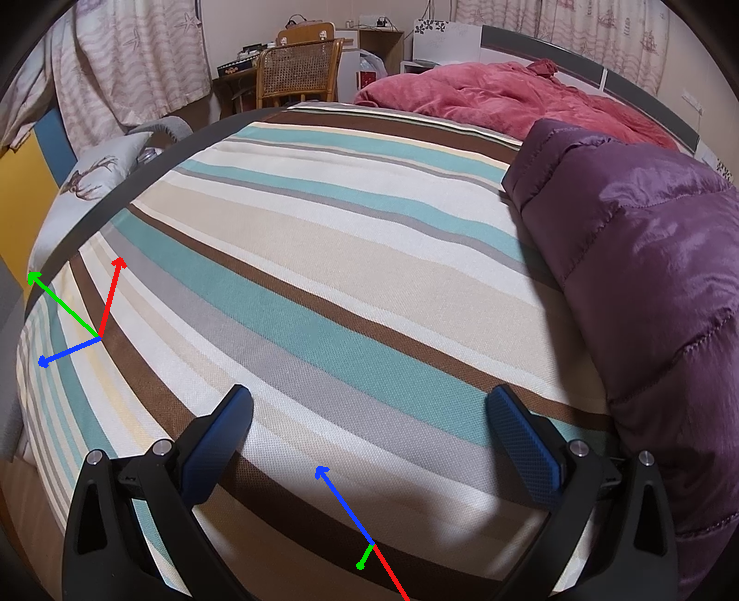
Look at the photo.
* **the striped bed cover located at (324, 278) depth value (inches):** 5.7
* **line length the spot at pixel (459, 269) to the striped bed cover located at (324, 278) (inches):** 2.9
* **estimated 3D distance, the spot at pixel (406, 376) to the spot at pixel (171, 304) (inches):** 5.4
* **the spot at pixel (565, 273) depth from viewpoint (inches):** 4.3
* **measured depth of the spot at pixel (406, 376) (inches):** 4.5
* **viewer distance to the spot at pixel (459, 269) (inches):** 5.8
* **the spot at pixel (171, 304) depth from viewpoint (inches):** 5.4
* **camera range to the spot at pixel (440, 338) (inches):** 4.9
